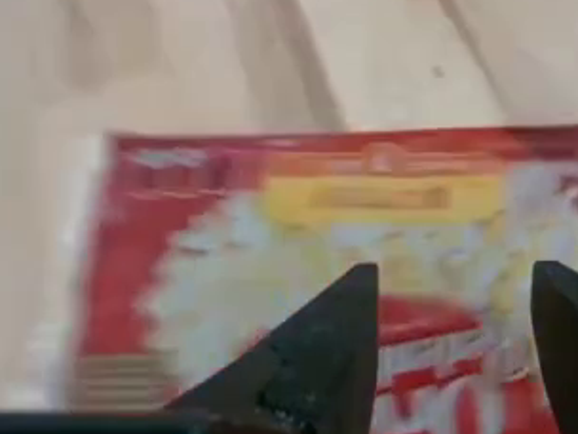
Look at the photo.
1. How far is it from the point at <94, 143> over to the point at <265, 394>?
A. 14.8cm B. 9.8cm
A
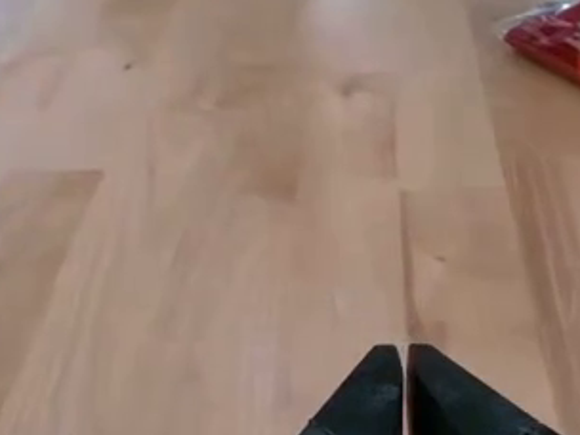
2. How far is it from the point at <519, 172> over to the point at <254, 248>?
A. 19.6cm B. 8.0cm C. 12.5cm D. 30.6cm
C
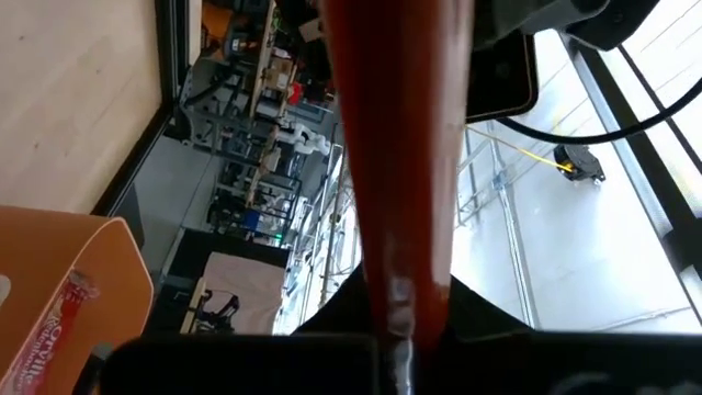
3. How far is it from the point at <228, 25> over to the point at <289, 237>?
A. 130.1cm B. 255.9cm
B
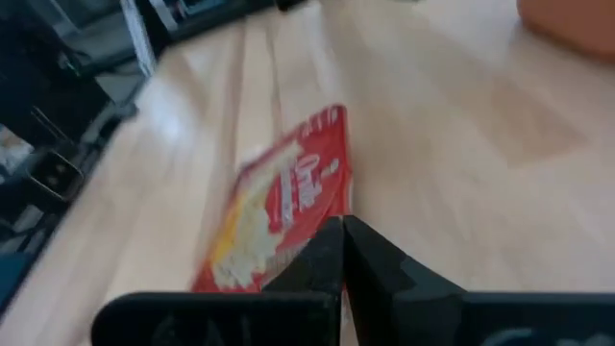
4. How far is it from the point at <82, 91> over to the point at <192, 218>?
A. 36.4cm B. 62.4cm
B
